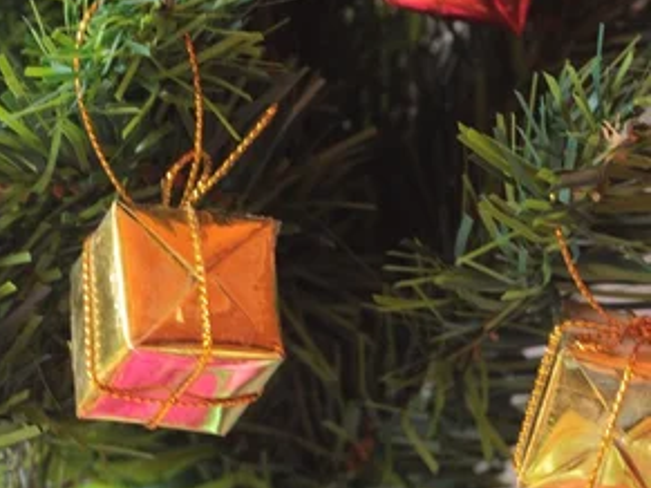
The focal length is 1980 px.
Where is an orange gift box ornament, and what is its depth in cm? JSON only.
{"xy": [175, 296], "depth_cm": 27.8}
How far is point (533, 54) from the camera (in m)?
0.339
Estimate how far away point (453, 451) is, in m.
0.351
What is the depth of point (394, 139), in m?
0.359
